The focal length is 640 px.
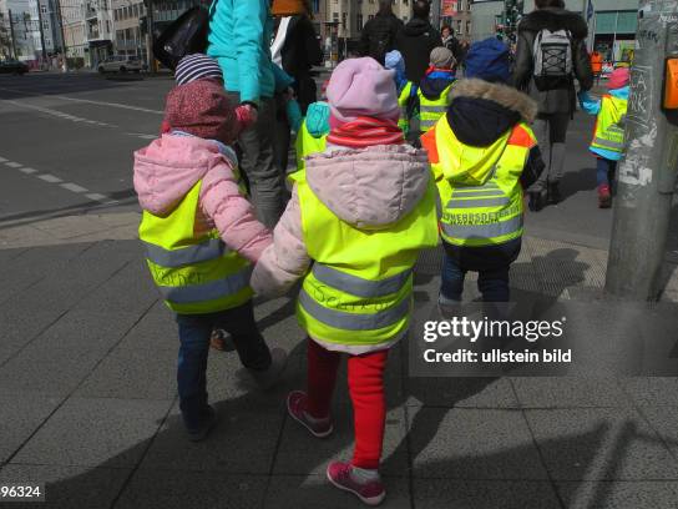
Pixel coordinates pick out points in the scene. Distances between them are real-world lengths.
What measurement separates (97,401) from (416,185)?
193 cm

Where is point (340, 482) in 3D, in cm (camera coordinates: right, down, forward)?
(1, 84, 238)

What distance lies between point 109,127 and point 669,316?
12299mm

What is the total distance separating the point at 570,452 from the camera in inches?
104

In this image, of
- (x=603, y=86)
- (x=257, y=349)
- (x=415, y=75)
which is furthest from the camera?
(x=603, y=86)

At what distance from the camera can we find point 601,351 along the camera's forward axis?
3.51 m

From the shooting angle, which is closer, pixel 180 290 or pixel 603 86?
pixel 180 290

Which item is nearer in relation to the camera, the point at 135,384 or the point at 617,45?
the point at 135,384

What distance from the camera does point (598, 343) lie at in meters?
3.60

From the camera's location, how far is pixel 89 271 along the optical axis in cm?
486

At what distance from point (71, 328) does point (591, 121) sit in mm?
11971

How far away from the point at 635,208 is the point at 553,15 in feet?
9.39

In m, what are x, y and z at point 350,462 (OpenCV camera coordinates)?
(0.05, 0.80, 2.49)

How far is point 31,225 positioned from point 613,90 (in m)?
5.85

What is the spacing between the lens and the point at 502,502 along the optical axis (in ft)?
7.74

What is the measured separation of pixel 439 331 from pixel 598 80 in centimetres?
2503

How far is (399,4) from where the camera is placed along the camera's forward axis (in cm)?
7767

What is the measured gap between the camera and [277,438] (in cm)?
276

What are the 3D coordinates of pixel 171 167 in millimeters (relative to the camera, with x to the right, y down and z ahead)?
(-627, -324, 2409)

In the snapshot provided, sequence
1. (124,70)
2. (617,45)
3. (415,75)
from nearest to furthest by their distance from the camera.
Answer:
(415,75), (617,45), (124,70)

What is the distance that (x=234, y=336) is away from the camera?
111 inches

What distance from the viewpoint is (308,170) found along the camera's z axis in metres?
2.12

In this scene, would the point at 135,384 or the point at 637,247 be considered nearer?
the point at 135,384
